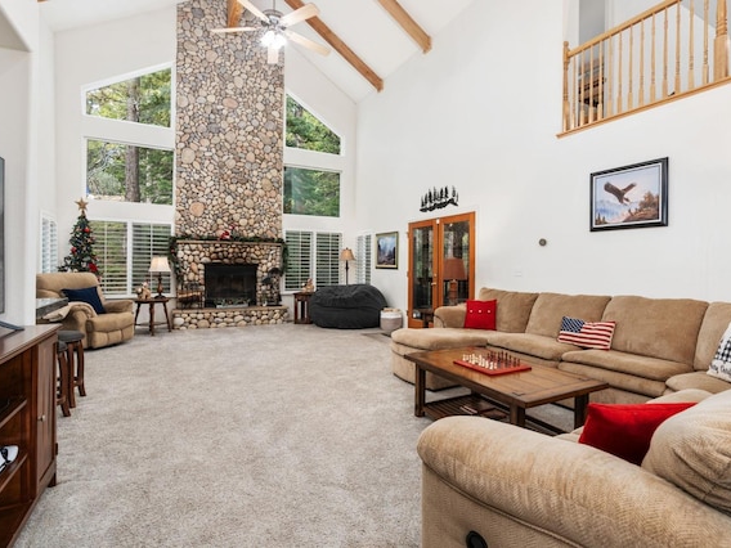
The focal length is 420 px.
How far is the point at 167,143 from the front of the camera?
7.80m

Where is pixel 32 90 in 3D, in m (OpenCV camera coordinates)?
(-1.86, -1.02, 2.37)

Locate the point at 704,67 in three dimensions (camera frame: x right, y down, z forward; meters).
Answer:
(2.91, -1.77, 3.48)

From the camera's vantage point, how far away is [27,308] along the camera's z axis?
2411 mm

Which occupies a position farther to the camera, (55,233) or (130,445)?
(55,233)

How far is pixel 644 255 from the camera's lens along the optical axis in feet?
12.9

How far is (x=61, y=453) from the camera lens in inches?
102

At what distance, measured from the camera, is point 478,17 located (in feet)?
19.4

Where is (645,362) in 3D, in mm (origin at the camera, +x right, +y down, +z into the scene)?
(2119, 667, 3083)

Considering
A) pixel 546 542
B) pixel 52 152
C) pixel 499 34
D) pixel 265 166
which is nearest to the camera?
pixel 546 542

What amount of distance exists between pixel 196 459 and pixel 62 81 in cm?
726

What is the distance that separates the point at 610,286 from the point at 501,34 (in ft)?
12.0

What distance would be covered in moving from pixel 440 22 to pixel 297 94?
3.57 m

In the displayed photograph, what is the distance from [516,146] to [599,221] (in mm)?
1573

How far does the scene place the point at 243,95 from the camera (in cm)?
843

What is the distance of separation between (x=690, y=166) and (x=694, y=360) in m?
1.71

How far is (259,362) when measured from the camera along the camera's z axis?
499 cm

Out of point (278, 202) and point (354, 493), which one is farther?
point (278, 202)

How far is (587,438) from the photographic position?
1.16 metres

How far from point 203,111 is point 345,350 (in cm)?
558

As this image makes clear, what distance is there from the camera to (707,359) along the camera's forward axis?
2991 millimetres

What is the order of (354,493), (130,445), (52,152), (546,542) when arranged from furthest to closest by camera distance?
1. (52,152)
2. (130,445)
3. (354,493)
4. (546,542)

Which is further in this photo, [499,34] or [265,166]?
[265,166]
